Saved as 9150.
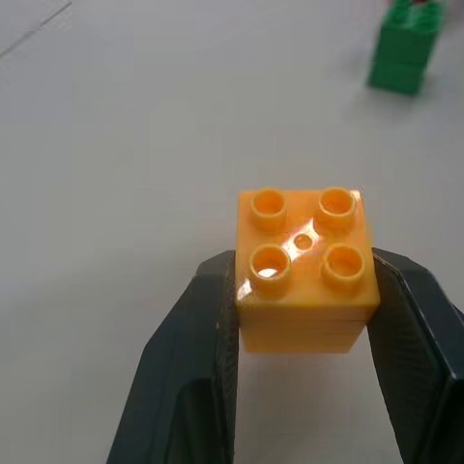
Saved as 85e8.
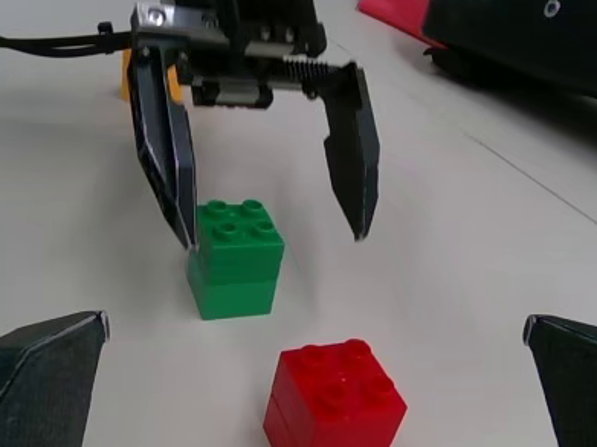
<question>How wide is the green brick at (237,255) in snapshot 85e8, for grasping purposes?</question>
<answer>Probably around 32 millimetres.</answer>
